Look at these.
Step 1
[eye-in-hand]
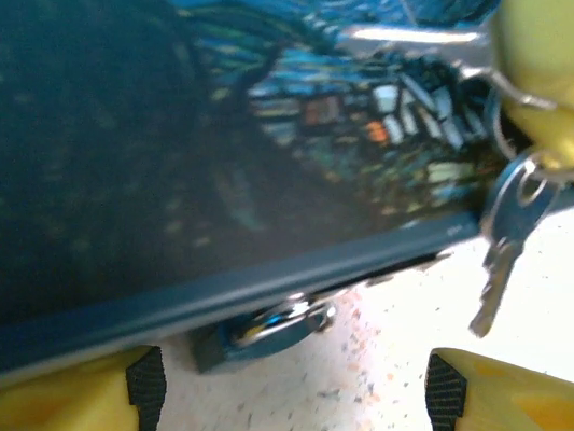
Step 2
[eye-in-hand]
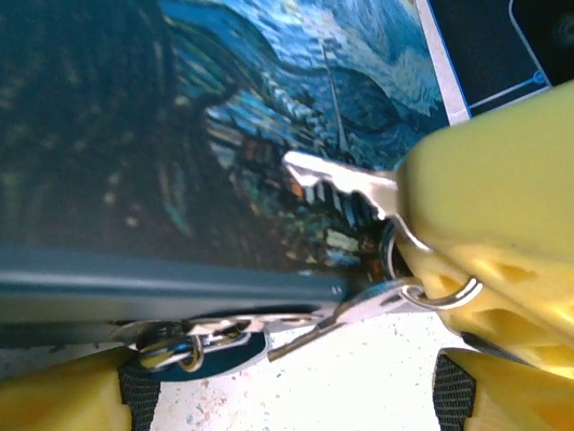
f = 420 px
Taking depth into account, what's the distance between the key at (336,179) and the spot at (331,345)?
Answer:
Approx. 13.1 cm
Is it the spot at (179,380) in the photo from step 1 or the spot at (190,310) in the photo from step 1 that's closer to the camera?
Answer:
The spot at (190,310) in the photo from step 1
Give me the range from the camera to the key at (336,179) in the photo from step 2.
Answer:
Approx. 6.1 cm
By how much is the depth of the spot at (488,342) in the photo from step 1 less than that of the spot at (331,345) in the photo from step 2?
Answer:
3.2 cm
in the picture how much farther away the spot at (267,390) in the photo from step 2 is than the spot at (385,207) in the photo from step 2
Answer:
Approx. 8.2 cm
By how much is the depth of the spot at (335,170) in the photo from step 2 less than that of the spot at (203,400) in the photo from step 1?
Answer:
4.1 cm
